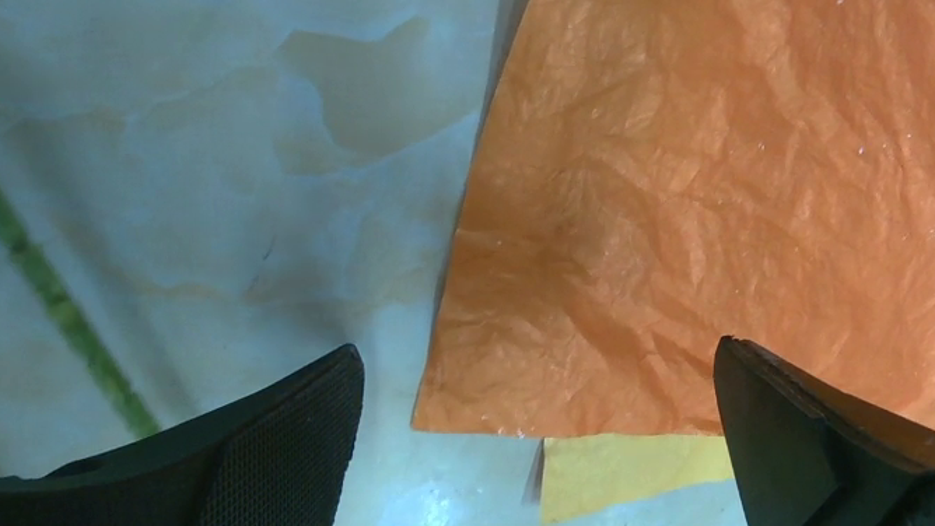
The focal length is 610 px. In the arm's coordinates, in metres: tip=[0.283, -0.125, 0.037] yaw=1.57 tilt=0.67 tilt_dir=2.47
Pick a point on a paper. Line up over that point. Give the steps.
Paper: pixel (801, 157)
Spot straight below the gripper: (508, 318)
Offset right in the picture ≈ 0.100 m
Offset up in the picture ≈ 0.038 m
Picture right, in the arm's axes = (cos(yaw), sin(yaw)) = (cos(1.57), sin(1.57)) = (0.001, 1.000)
Picture up, in the arm's axes = (-sin(yaw), cos(yaw)) = (-1.000, 0.001)
Move = offset right × picture right + offset up × picture up = 0.100 × (0.001, 1.000) + 0.038 × (-1.000, 0.001) = (-0.038, 0.100) m
New position = tip + move = (0.283, -0.125) + (-0.038, 0.100) = (0.245, -0.025) m
Distance to move = √((-0.038)² + 0.100²) = 0.107 m
Already lined up (within 0.02 m)? 0.107 ≥ 0.02, so no
